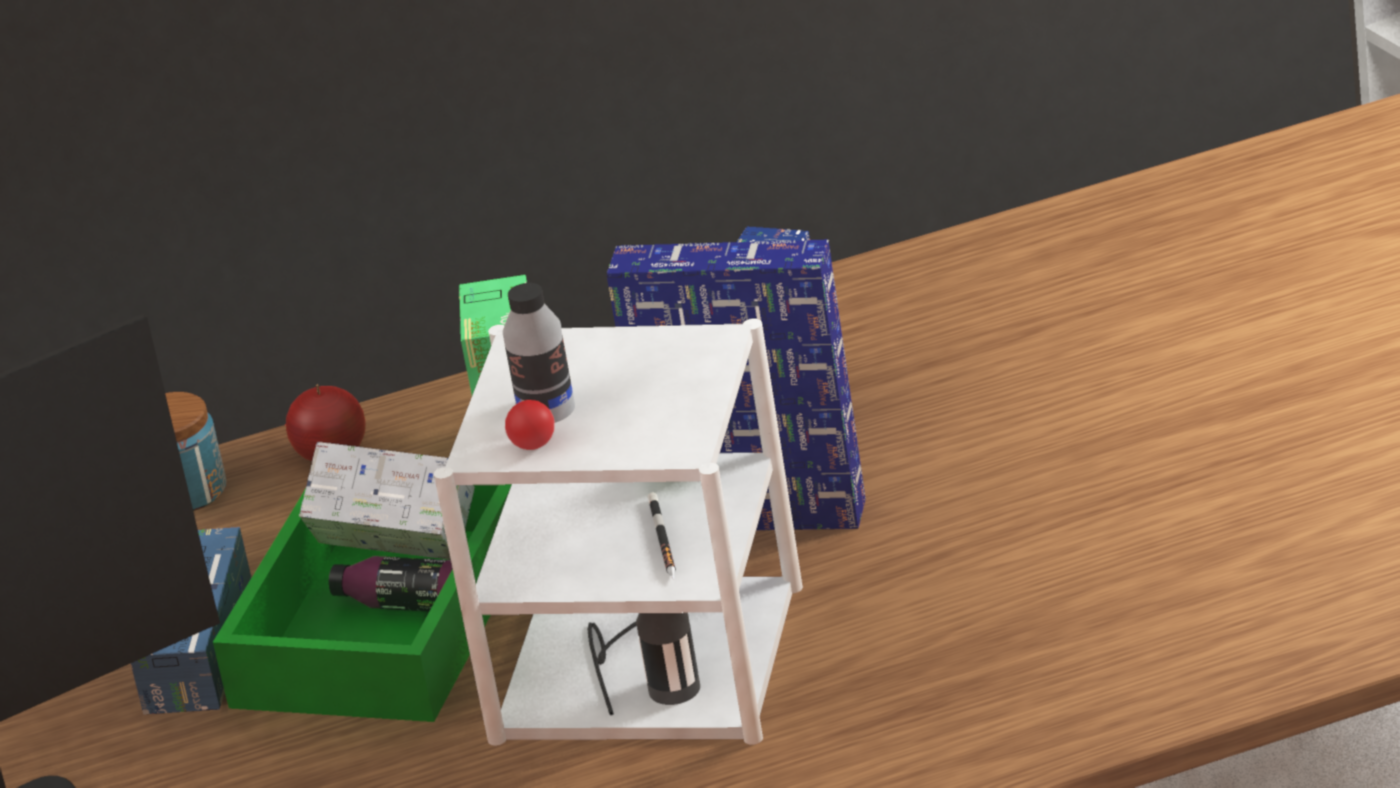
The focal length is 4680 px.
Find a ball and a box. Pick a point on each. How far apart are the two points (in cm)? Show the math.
Ball: pixel (529, 425), depth ≈ 398.1 cm
Box: pixel (378, 500), depth ≈ 427.5 cm
Gap across the image ≈ 16.5 cm
Depth gap = 427.5 - 398.1 = 29.4 cm
Total distance = sqrt(gap across the image^2 + depth gap^2) = sqrt(16.5^2 + 29.4^2) = 33.7 cm
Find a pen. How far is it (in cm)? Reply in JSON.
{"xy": [661, 534], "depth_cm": 410.4}
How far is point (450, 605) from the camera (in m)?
4.214
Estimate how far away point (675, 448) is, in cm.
398.0
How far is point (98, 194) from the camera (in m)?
4.774
